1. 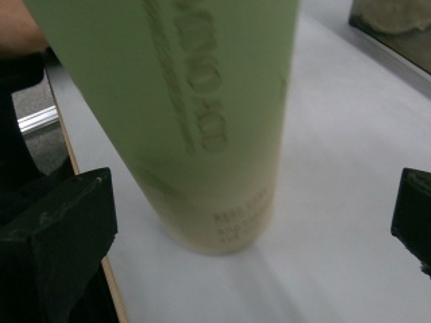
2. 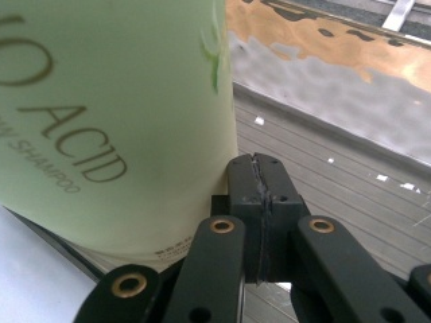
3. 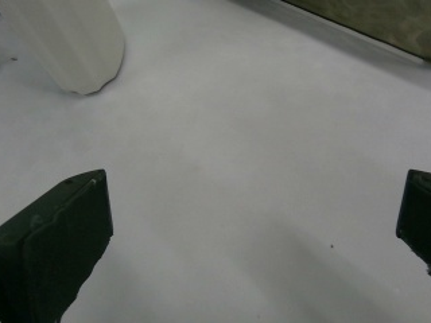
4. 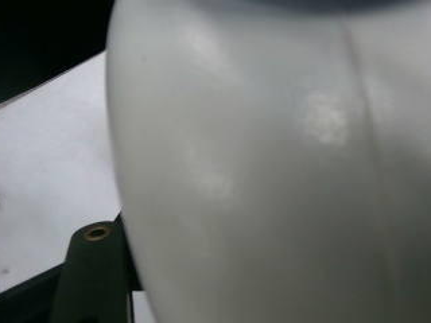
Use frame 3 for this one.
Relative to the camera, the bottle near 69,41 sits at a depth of 181 millimeters.
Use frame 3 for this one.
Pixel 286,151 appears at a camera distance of 164 millimeters.
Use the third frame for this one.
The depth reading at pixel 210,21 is 236 millimeters.
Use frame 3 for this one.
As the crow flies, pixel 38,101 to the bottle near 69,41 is 62 millimeters.
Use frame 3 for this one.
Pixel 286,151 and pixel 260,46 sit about 92 millimeters from each other.
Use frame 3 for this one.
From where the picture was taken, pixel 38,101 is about 218 millimeters away.
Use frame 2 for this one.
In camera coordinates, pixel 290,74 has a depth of 187 millimeters.
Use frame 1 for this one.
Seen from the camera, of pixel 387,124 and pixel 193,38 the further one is pixel 387,124.
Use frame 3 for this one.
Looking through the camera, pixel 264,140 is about 169 millimeters away.
